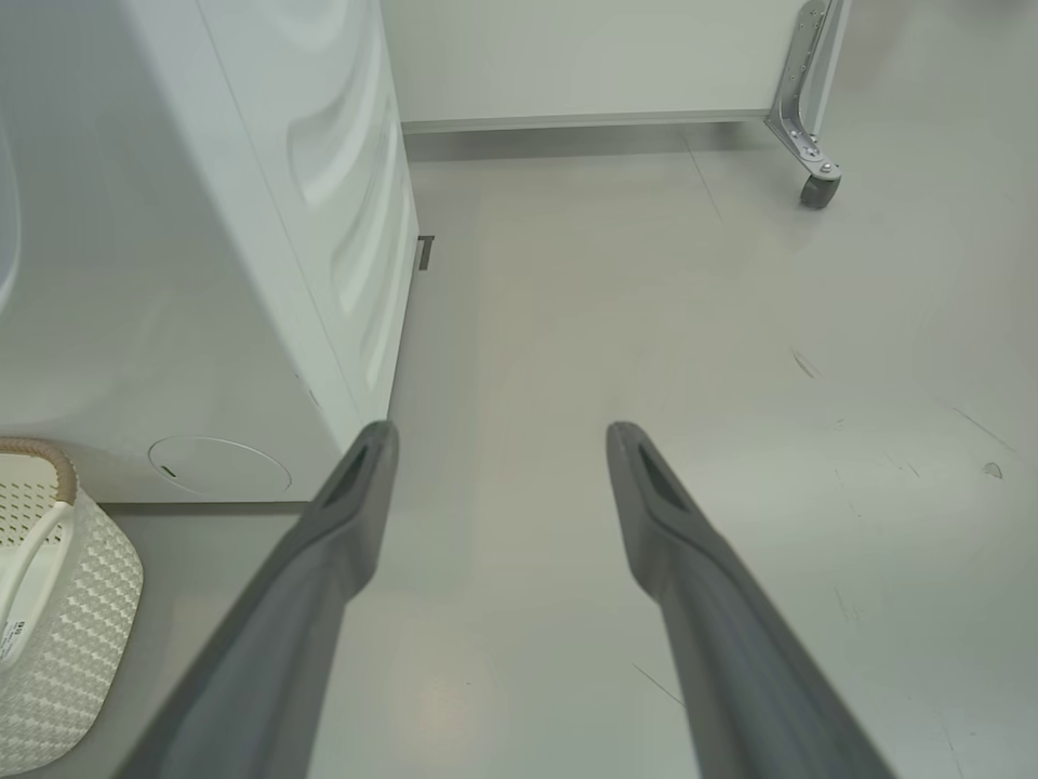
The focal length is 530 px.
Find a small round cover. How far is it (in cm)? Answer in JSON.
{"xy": [218, 465], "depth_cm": 40.7}
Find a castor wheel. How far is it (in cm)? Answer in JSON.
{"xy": [816, 190], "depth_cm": 69.7}
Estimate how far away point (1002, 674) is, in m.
0.35
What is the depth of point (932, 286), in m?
0.61
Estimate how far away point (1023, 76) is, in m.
0.94
